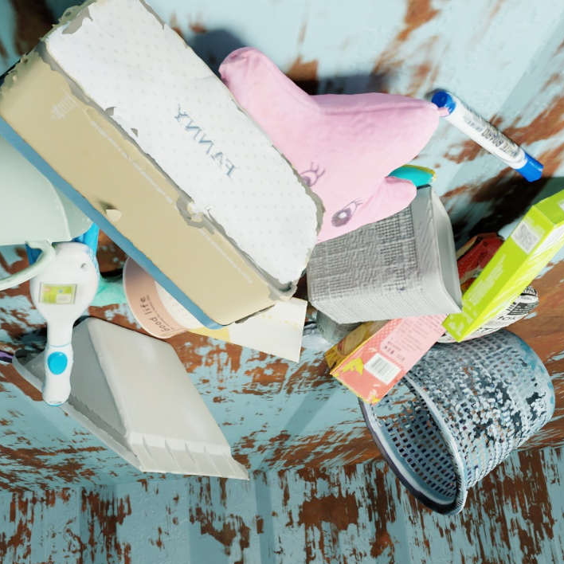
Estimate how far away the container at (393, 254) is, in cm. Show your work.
Edges: (306, 268), (457, 269)
Actual span across the view ≈ 12.9 cm
Span in pixels = sqrt((457 - 306)^2 + (269 - 268)^2) = 151 px
Focal length ≈ 730 px
Distance from the camera = focal length * actual span / span in pixels = 730 * 12.9 / 151 = 62.4 cm
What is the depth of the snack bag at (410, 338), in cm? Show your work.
Edges: (344, 385), (495, 234)
Actual span across the view ≈ 21.1 cm
Span in pixels = sqrt((495 - 344)^2 + (385 - 234)^2) = 214 px
Distance from the camera = focal length * actual span / span in pixels = 730 * 21.1 / 214 = 72.0 cm
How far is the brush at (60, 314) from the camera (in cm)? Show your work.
Edges: (94, 224), (48, 403)
Actual span across the view ≈ 15.7 cm
Span in pixels = sqrt((94 - 48)^2 + (403 - 224)^2) = 185 px
Distance from the camera = focal length * actual span / span in pixels = 730 * 15.7 / 185 = 62.0 cm
